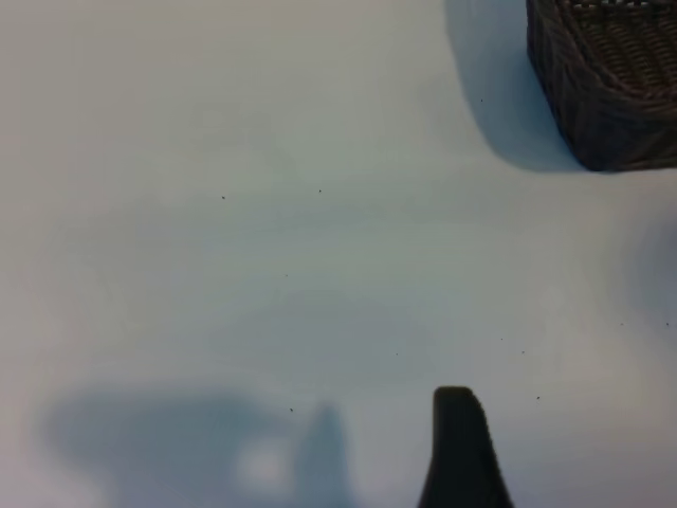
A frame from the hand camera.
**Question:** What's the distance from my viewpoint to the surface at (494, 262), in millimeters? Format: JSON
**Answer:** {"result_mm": 317}

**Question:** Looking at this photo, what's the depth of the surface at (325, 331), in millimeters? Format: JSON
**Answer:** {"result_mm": 295}

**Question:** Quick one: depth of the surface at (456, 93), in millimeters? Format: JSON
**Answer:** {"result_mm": 383}

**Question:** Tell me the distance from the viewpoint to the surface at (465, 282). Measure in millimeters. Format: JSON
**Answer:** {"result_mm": 311}

